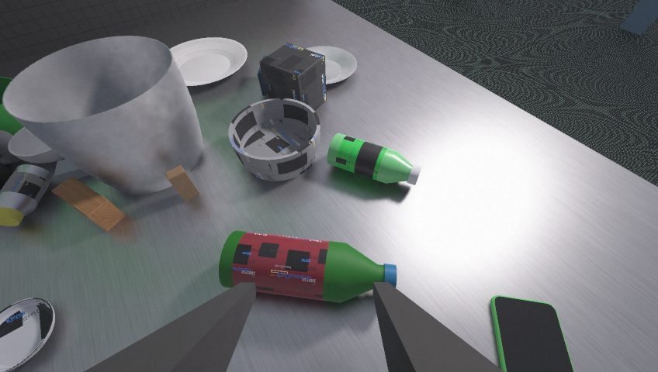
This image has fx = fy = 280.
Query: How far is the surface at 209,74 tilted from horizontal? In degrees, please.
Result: 0 degrees
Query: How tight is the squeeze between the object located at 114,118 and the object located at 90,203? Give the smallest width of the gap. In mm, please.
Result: 14 mm
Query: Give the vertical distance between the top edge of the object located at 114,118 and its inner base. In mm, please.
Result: 155 mm
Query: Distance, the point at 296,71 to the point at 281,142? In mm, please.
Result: 119 mm
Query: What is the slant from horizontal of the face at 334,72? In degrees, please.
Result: 1 degree
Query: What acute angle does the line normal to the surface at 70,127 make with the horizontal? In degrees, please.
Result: 0 degrees
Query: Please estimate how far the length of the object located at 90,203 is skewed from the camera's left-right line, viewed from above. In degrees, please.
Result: 30 degrees
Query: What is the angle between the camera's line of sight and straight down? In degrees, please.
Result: 37 degrees
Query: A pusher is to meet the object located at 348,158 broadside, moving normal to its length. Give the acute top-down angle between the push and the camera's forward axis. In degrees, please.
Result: 25 degrees
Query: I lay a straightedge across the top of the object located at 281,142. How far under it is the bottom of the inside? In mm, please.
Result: 49 mm
